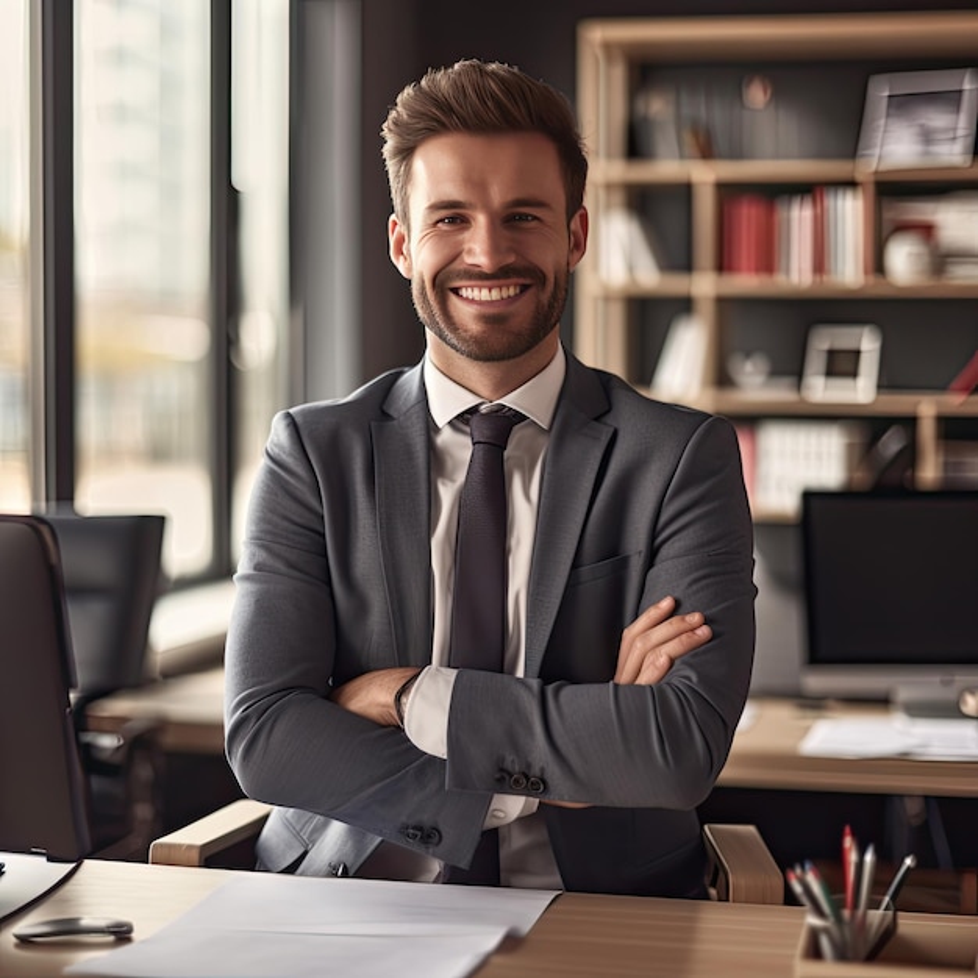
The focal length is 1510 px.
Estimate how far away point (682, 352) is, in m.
4.828
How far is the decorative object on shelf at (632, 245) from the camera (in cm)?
482.8
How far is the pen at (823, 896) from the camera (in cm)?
117.8
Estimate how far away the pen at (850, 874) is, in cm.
120.8
